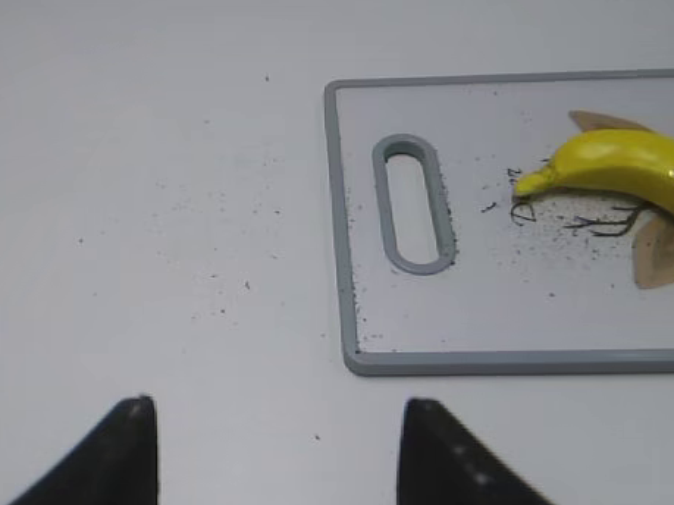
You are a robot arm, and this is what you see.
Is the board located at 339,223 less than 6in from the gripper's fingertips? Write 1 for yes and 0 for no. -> 0
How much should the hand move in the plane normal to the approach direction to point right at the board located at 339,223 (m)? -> Move 0.040m right and 0.056m down.
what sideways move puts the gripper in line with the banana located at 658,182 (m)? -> From here, 0.216m right.
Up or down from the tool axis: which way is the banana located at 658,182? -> Go down.
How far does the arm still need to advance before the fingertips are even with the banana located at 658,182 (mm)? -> I'd say 296mm.
